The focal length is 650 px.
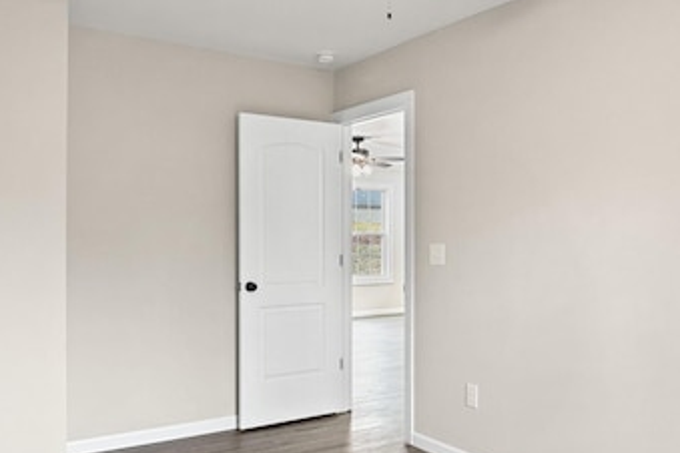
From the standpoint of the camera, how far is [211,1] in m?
3.44

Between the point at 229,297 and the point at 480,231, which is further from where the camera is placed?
the point at 229,297

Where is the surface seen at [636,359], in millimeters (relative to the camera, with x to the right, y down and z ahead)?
(1275, 575, 2704)

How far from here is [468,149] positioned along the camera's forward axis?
361 centimetres

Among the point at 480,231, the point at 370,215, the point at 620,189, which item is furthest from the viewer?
the point at 370,215

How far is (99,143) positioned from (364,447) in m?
2.41

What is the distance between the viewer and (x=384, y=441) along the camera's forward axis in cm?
399

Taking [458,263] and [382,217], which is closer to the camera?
[458,263]

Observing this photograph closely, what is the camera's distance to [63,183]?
127 inches

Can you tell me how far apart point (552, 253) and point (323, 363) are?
2039mm

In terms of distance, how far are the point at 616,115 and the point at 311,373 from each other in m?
2.68

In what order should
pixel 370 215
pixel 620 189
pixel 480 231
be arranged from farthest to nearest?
pixel 370 215
pixel 480 231
pixel 620 189

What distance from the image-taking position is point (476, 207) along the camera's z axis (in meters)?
3.55

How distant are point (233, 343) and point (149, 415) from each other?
2.27 ft

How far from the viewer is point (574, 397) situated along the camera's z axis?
2959mm

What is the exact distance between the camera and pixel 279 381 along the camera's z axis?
4407mm

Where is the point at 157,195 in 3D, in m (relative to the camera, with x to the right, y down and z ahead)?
(-1.13, -0.18, 4.09)

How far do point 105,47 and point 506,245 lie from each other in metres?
2.59

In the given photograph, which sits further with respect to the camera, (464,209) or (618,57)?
(464,209)

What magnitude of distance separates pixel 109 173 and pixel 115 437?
5.21ft

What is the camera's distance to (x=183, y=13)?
3.62 m

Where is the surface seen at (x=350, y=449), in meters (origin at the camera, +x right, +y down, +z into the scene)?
(0.06, 1.36, 3.84)

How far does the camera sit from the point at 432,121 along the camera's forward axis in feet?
12.7
